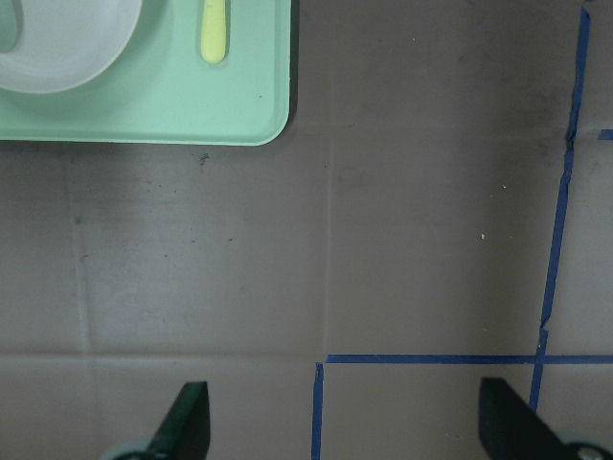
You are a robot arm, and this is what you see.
Prompt: Work out where to send the fingers, relative to themselves, to reach the plate @ <57, 49>. (Unit: metres)
Response: 0.239 to the left, 0.193 up and 0.262 forward

